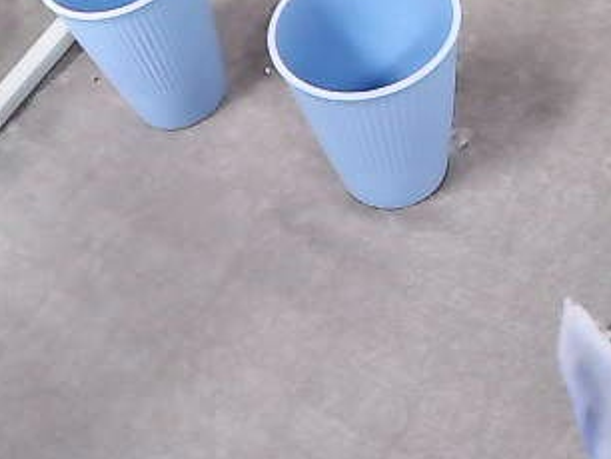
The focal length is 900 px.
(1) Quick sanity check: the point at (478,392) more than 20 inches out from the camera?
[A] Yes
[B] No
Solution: B
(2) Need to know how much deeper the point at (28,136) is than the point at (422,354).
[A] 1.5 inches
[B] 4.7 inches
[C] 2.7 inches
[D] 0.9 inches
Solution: B
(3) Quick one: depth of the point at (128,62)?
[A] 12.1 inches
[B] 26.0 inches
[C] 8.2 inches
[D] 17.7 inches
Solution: D
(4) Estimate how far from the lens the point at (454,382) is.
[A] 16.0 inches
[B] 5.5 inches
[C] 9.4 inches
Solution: A
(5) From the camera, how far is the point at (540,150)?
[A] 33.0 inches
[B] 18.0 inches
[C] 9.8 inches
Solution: B
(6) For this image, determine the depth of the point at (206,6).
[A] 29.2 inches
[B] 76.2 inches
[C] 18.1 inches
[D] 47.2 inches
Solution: C
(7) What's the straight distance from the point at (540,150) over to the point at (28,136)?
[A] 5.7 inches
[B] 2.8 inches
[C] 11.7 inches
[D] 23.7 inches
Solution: C
